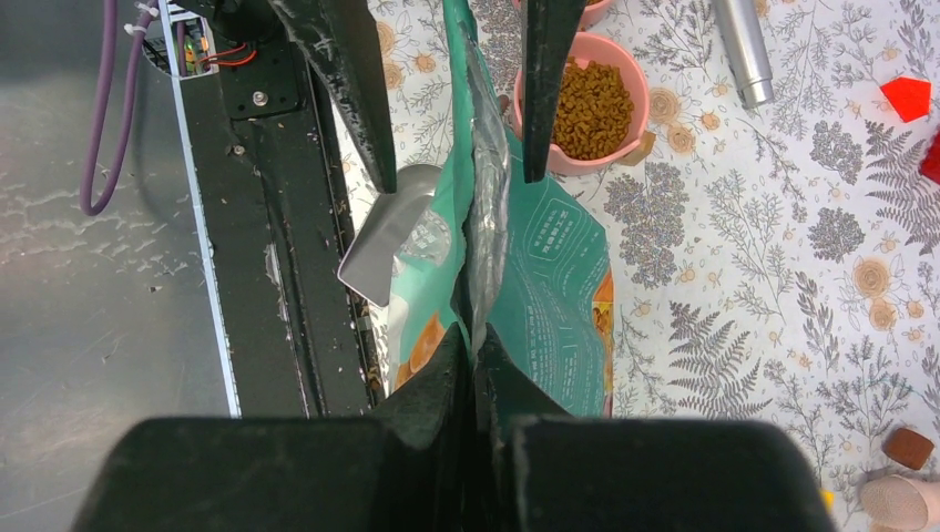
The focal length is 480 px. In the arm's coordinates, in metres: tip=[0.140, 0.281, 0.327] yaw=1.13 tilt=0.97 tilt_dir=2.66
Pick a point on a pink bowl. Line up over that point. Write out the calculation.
Pink bowl: at (592, 49)
Where the gripper would land: (455, 320)
Offset right in the picture ≈ 0.129 m
Offset up in the picture ≈ 0.258 m
Picture right, in the arm's axes = (cos(yaw), sin(yaw)) = (cos(1.13), sin(1.13)) = (0.427, 0.904)
Picture up, in the arm's axes = (-sin(yaw), cos(yaw)) = (-0.904, 0.427)
Move = offset right * picture right + offset up * picture up = 0.129 * (0.427, 0.904) + 0.258 * (-0.904, 0.427) = (-0.178, 0.227) m
New position = tip + move = (0.140, 0.281) + (-0.178, 0.227) = (-0.038, 0.508) m
Distance to move = sqrt((-0.178)^2 + 0.227^2) = 0.288 m
Lined up before moving (within 0.02 m)? 0.288 >= 0.02, so no
